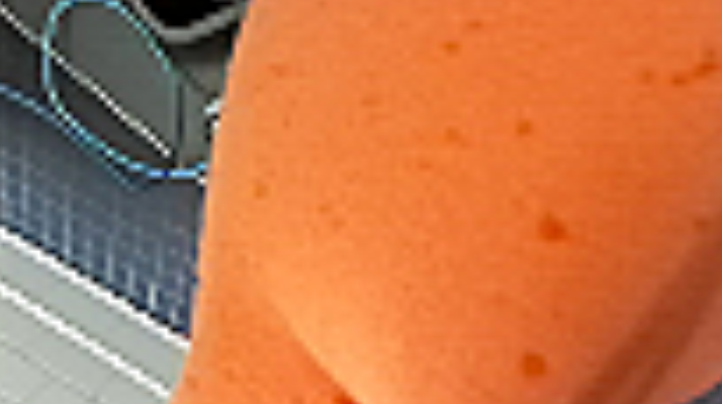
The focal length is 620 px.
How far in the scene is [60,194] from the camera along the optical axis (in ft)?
4.05

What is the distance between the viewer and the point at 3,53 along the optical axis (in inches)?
39.33

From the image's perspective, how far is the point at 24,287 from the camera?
133.8 cm

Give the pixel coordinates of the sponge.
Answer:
[534,166]

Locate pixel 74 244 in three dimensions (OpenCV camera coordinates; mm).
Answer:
(-606, 89, 1300)

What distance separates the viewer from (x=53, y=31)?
55.7 centimetres

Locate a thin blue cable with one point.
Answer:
(109, 95)

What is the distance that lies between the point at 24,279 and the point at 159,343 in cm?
34.6

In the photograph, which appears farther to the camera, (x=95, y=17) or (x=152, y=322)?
(x=152, y=322)

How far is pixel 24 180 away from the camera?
1256mm

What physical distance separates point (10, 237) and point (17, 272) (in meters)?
0.08

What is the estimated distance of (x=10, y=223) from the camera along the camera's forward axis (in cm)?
134.1

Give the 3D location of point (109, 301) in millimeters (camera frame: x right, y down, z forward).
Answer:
(-550, 216, 1355)

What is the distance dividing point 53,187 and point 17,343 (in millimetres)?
319

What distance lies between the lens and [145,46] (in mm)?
516

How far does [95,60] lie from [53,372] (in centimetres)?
87.9

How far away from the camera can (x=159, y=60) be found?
515 mm
